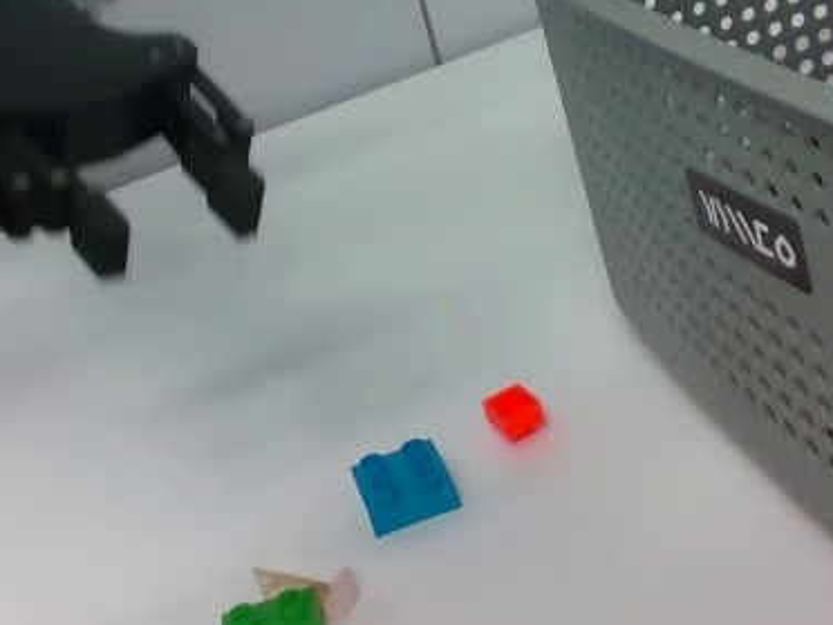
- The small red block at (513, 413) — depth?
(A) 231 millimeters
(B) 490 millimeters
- B
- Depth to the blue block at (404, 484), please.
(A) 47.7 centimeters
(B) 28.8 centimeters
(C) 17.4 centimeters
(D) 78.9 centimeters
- A
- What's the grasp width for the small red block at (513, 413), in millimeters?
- 19 millimeters
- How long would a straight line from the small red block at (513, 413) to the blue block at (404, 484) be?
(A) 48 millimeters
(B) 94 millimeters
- A
